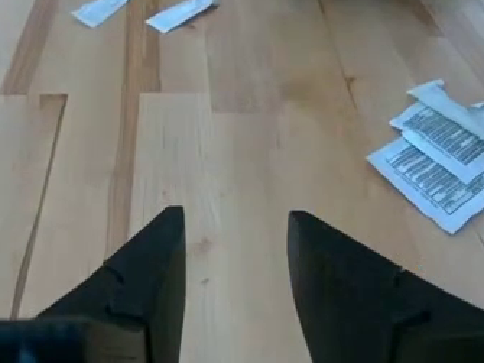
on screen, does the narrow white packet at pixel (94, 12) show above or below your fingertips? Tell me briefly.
In the picture, the narrow white packet at pixel (94, 12) is above the fingertips.
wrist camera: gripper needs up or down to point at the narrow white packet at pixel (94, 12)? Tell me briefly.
Nudge it up.
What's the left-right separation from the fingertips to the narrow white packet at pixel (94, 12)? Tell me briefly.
Should be 0.090 metres left.
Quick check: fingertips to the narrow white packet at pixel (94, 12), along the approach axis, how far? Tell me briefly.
0.269 metres from the fingertips.
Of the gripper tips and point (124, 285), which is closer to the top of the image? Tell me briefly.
The gripper tips are nearer the top of the image than point (124, 285).
